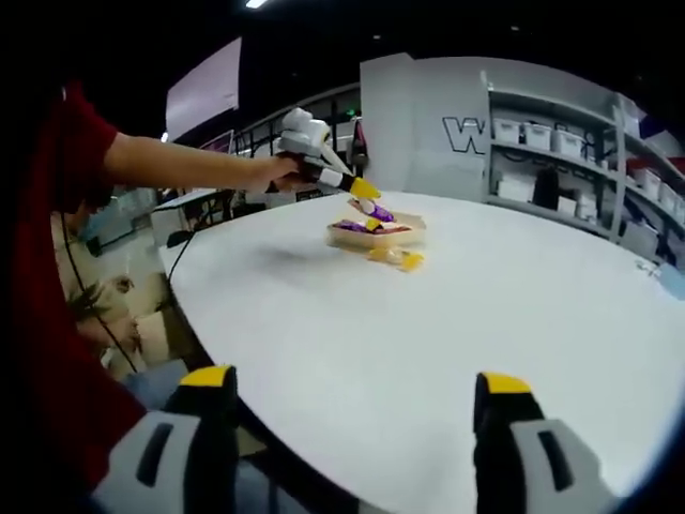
Prompt: What's farther from the viewpoint: the tray at pixel (377, 233) or point (323, 118)? Reply in plain English.
Response: Point (323, 118) is farther.

Prompt: What's farther from the viewpoint: point (322, 451) or point (522, 328)? Reply in plain English.
Response: Point (522, 328) is farther.

Prompt: What's farther from the viewpoint: point (258, 162) or point (437, 240)? Reply in plain English.
Response: Point (437, 240) is farther.

Prompt: What's farther from the viewpoint: point (349, 96) or point (422, 222)? Reply in plain English.
Response: Point (349, 96) is farther.

Prompt: What's the distance between the tray at pixel (377, 233) and point (522, 328)? Reply in plain English.
Response: Somewhere around 0.281m.

